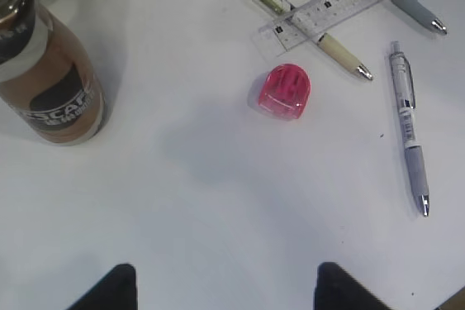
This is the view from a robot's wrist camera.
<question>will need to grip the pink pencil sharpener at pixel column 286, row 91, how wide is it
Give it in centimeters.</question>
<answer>3.5</answer>
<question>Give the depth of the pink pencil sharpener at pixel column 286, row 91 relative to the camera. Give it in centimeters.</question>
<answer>32.0</answer>
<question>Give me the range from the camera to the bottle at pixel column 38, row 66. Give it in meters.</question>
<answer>0.216</answer>
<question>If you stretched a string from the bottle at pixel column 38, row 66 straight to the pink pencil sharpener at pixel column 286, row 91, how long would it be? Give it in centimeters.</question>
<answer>18.1</answer>
